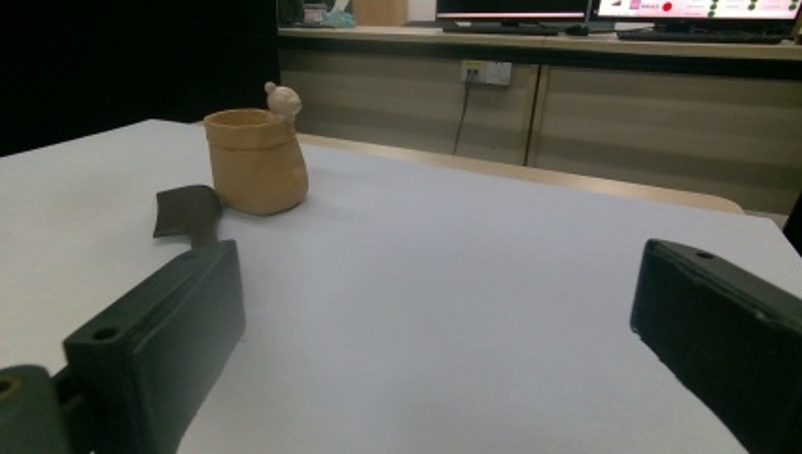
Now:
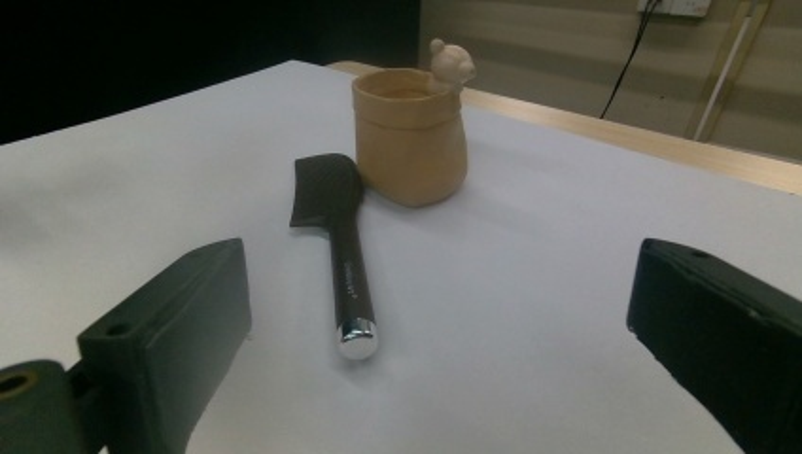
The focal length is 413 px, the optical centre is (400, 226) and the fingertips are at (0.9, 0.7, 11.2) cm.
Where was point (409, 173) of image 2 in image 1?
[258, 185]
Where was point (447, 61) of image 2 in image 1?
[278, 98]
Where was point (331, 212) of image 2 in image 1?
[192, 223]
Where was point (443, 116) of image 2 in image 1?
[282, 138]
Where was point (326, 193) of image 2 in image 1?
[187, 212]
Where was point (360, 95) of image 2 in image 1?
[211, 127]
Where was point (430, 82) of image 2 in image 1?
[269, 116]
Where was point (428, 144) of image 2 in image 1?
[271, 160]
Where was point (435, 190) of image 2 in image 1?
[282, 198]
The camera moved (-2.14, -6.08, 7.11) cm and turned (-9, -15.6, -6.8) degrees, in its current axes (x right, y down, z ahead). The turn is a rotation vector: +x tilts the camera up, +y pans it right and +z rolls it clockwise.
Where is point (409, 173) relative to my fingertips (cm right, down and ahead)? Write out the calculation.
Match in image 1: (258, 185)
Lens distortion: small
With the camera's turn undone = (258, 185) rotated by (9, 15.6, 6.8) degrees = (383, 112)
Shift in y = 112 − 173 = -61 px
Pixels from centre = 112 − 226 = -114 px
Depth = (focal length × move down − pixels from centre × move ahead) / shift = (413 × (-6.08) − (-114) × 7.11) / (-61) = (-2511.04 − (-810.54)) / (-61) = -1700.5 / (-61) = 27.9 cm
Right of the camera = (x − centre x) × depth / focal length = (409 − 400) × 27.9 / 413 = 0.6 cm
Down from the camera = (y − centre y) × depth / focal length = (173 − 226) × 27.9 / 413 = -3.6 cm
From the fingertips = (right, down, depth) − fingertips = (0.6, -3.6, 27.9) − (0.9, 0.7, 11.2) = (-0.3, -4.3, 16.7) cm
Between the fingers? no
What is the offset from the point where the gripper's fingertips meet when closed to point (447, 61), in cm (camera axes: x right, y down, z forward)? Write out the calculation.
Match in image 1: (278, 98)
Lens distortion: small
With the camera's turn undone = (278, 98) rotated by (9, 15.6, 6.8) degrees = (410, 21)
Shift in y = 21 − 61 = -40 px
Pixels from centre = 21 − 226 = -205 px
Depth = (focal length × move down − pixels from centre × move ahead) / shift = (413 × (-6.08) − (-205) × 7.11) / (-40) = (-2511.04 − (-1457.55)) / (-40) = -1053.49 / (-40) = 26.3 cm
Right of the camera = (x − centre x) × depth / focal length = (447 − 400) × 26.3 / 413 = 3.0 cm
Down from the camera = (y − centre y) × depth / focal length = (61 − 226) × 26.3 / 413 = -10.5 cm
From the fingertips = (right, down, depth) − fingertips = (3.0, -10.5, 26.3) − (0.9, 0.7, 11.2) = (2.1, -11.2, 15.1) cm
Between the fingers? no
